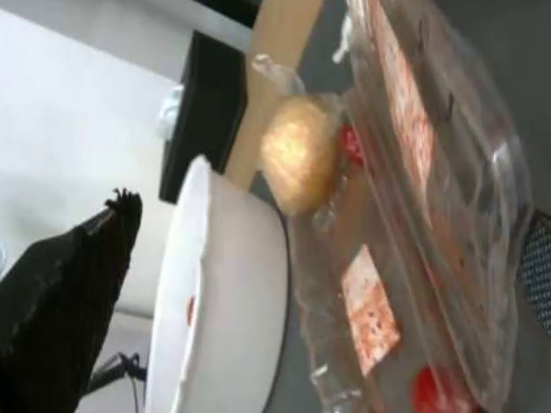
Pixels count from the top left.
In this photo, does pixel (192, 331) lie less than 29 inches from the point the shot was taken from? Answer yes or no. yes
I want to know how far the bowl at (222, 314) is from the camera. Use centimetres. about 35.5 centimetres
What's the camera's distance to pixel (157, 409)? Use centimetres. about 47.3 centimetres
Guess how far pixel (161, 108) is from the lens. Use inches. about 29.3 inches
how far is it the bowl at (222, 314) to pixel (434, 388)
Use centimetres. about 19.7 centimetres
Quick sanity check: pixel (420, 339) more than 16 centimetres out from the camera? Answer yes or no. yes
